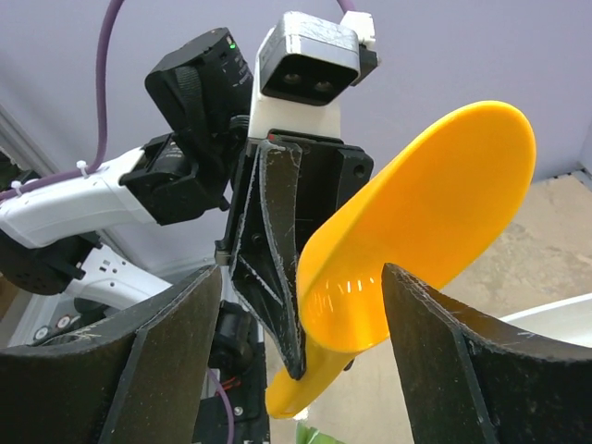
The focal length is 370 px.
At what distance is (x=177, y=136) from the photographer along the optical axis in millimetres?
275

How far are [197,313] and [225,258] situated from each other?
0.403 feet

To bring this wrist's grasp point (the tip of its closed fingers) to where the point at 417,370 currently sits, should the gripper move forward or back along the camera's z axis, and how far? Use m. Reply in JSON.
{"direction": "back", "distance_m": 0.049}

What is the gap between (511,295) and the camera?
2.026 feet

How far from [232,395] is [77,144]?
0.51 m

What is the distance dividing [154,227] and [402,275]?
2.491 ft

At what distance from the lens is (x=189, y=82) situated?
0.24 meters

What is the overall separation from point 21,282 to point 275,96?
16.14 inches

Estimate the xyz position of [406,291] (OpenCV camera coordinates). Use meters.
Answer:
(0.032, 0.020, 0.111)

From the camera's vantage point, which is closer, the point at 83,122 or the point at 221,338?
the point at 221,338

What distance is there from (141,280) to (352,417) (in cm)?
36.8

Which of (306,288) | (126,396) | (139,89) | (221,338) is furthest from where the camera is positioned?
(139,89)

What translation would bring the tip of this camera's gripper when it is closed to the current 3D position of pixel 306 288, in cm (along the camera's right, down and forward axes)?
(0.3, 0.5, -0.9)

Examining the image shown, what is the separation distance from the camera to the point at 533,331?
0.53 m

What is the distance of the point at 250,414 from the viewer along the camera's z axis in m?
0.57

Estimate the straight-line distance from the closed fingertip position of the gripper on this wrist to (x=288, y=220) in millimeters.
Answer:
52

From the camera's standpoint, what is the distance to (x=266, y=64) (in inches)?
7.26

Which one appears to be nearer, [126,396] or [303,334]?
[126,396]

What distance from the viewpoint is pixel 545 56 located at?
24.78 inches

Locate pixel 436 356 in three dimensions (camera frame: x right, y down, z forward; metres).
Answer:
(0.032, 0.031, 0.087)

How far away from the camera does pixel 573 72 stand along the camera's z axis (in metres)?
0.66

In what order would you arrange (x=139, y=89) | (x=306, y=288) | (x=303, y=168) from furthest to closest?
(x=139, y=89) → (x=303, y=168) → (x=306, y=288)

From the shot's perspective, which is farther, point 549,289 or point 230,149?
point 549,289

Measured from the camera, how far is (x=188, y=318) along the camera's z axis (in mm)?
107

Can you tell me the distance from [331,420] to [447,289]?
0.30m

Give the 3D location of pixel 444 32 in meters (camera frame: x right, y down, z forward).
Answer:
(0.228, -0.315, 0.582)

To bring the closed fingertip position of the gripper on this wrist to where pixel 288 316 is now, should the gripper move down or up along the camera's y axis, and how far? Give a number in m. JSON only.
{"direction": "down", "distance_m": 0.029}
